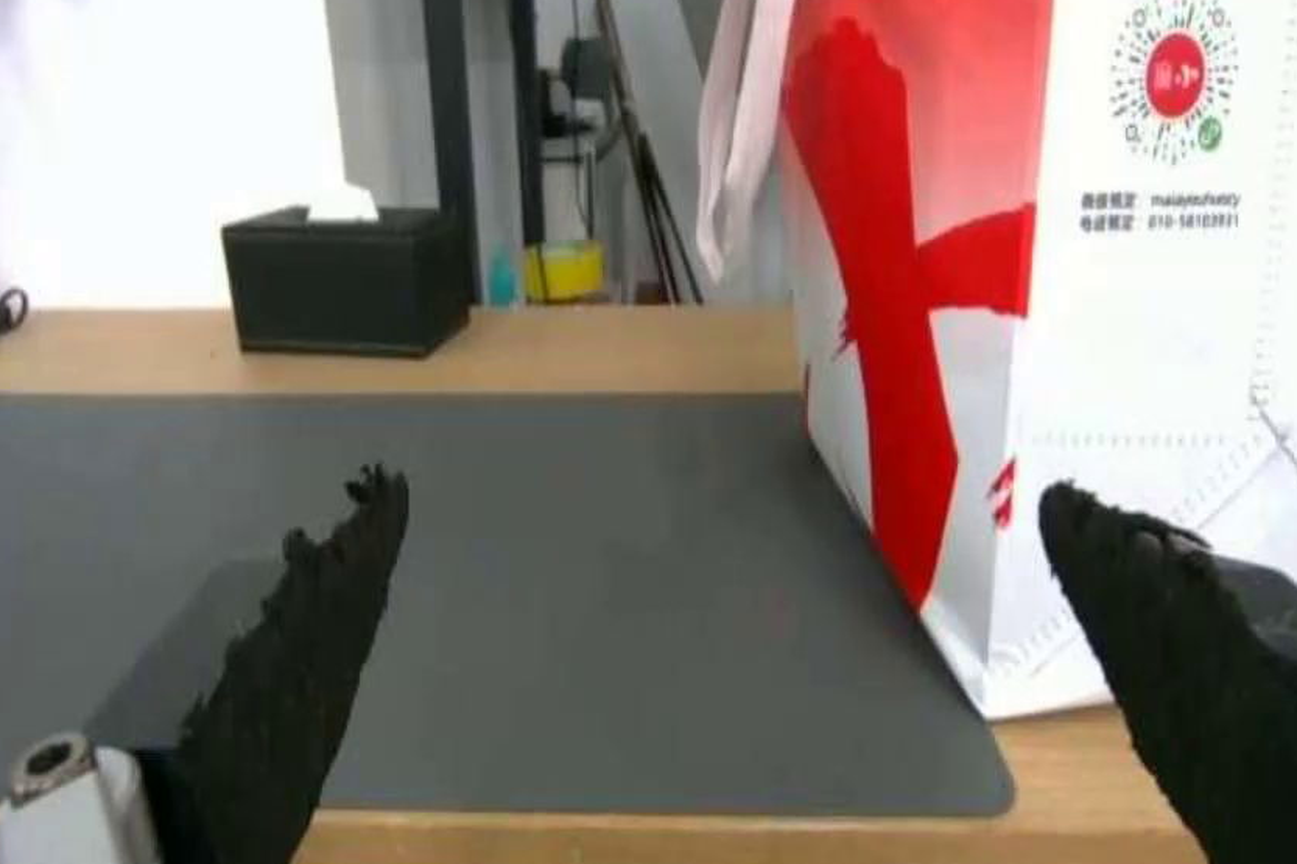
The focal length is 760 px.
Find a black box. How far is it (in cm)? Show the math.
Location: (318, 285)
Endpoints: (230, 278), (468, 283)
Apparent size = √((468 - 230)² + (283 - 278)²) = 238 px
True size ≈ 23.0 cm
Distance = focal length × true size / apparent size = 760 × 23.0 / 238 = 73.4 cm
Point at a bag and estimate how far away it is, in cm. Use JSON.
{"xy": [1096, 172], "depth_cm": 27.1}
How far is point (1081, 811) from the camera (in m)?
0.298
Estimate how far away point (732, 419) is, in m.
0.597
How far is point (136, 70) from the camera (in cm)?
84.3
